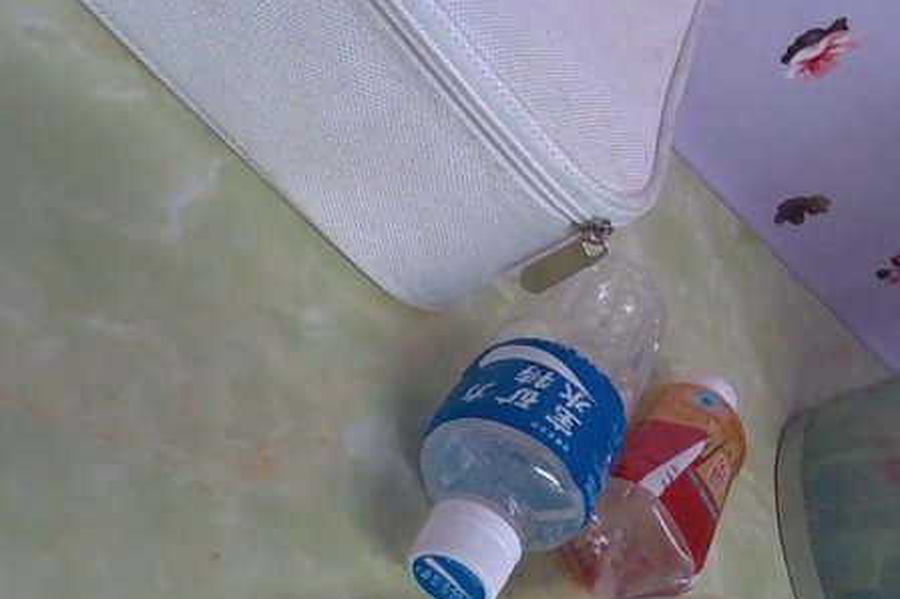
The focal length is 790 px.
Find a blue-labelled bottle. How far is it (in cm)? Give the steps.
Pixel: (523, 441)
Edge pixels: (450, 393), (611, 465)
Size in pixels = √((611 − 450)² + (465 − 393)²) = 176 px
True size ≈ 5.9 cm
Depth = focal length × true size ÷ size in pixels = 790 × 5.9 ÷ 176 = 26.5 cm
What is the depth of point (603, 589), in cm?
33.0
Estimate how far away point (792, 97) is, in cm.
53.6
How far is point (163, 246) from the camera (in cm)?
24.1
